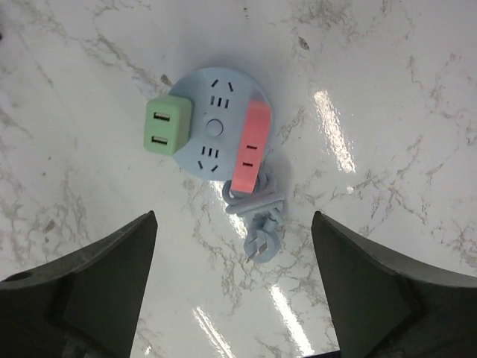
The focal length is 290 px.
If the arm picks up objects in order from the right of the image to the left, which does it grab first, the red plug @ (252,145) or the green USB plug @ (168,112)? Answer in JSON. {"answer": "the red plug"}
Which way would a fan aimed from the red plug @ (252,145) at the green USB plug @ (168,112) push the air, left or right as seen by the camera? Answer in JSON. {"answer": "left"}
